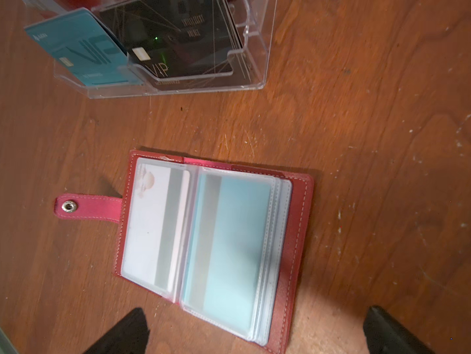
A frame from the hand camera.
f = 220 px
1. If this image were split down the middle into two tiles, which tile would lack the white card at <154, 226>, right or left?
right
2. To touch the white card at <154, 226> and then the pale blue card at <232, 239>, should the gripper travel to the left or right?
right
